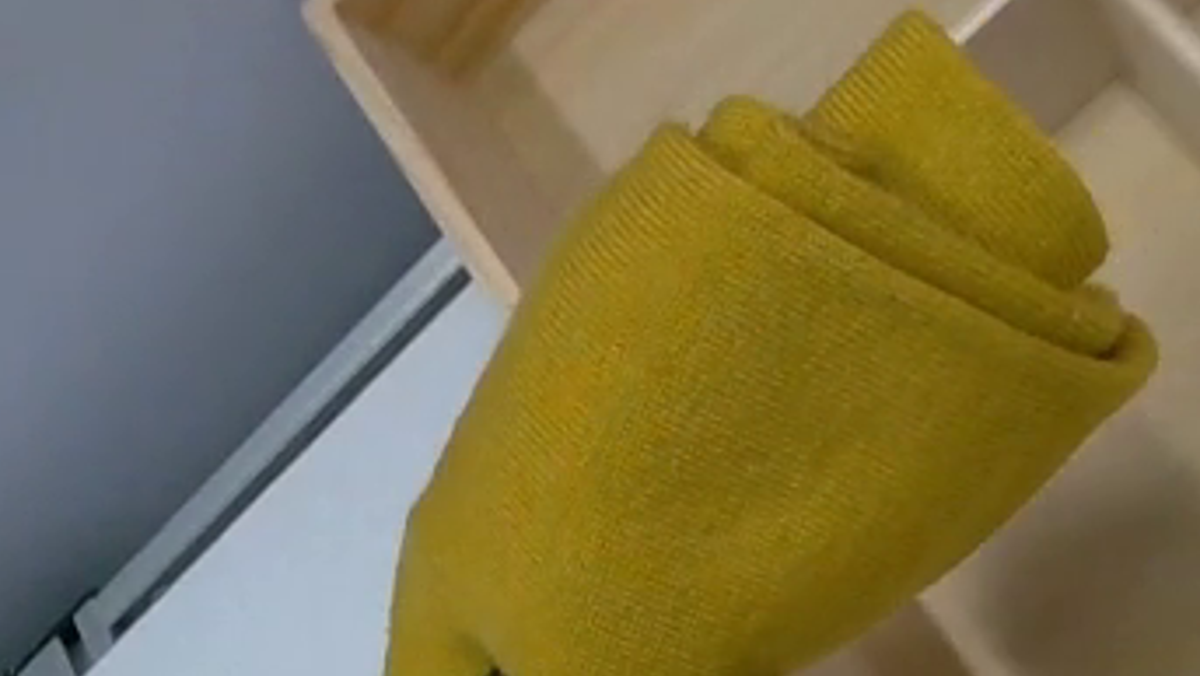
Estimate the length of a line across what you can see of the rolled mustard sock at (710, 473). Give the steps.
Actual span ≈ 4.3 cm
Endpoints: (521, 305), (877, 621)
Span in pixels = √((877 - 521)² + (621 - 305)²) = 476 px
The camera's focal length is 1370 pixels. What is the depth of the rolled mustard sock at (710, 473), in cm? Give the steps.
Depth = focal length × actual span / span in pixels = 1370 × 4.3 / 476 = 12.4 cm
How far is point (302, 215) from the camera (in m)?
0.34
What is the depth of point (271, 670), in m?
0.33
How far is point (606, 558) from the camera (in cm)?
12.1
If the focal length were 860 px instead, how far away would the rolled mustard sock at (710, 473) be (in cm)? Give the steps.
Depth = focal length × actual span / span in pixels = 860 × 4.3 / 476 = 7.8 cm
